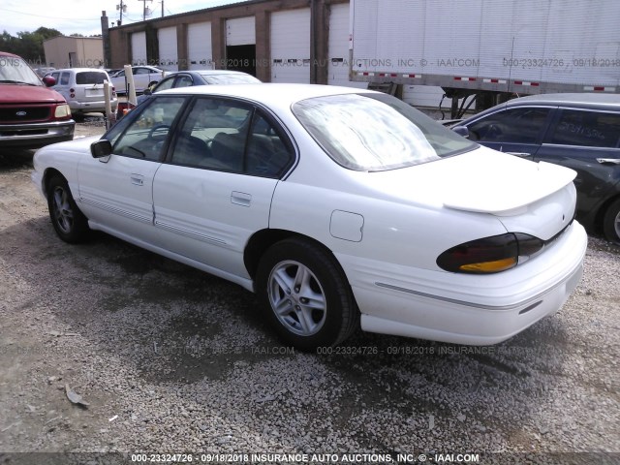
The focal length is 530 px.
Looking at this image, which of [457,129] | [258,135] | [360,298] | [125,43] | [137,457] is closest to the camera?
[137,457]

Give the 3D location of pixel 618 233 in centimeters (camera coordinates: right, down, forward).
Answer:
(316, 1, 541)

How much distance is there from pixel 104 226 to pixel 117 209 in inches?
18.1

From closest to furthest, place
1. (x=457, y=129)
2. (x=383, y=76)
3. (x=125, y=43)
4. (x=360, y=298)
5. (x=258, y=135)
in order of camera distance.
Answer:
(x=360, y=298) < (x=258, y=135) < (x=457, y=129) < (x=383, y=76) < (x=125, y=43)

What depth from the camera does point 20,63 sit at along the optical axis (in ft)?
31.8

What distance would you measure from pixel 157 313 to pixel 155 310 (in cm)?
5

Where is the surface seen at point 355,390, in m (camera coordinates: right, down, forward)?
(0.25, 0.86, 2.88)

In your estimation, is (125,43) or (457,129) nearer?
(457,129)

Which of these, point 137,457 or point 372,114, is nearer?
point 137,457

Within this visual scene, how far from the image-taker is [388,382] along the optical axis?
117 inches

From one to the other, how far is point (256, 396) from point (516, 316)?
1.40m

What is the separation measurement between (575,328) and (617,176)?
8.03 ft

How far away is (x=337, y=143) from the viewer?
3.08 m

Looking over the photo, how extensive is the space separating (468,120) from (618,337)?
3682 millimetres

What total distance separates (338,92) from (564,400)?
238cm

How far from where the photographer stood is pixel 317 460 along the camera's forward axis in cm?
239

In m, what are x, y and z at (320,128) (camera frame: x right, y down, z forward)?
(0.06, -0.62, 3.17)

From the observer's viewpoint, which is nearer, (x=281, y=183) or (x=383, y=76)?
(x=281, y=183)

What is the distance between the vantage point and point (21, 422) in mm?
2633

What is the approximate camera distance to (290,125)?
10.4 feet

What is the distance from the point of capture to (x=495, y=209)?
249 cm

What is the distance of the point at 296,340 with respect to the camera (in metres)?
3.22

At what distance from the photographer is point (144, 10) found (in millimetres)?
57312
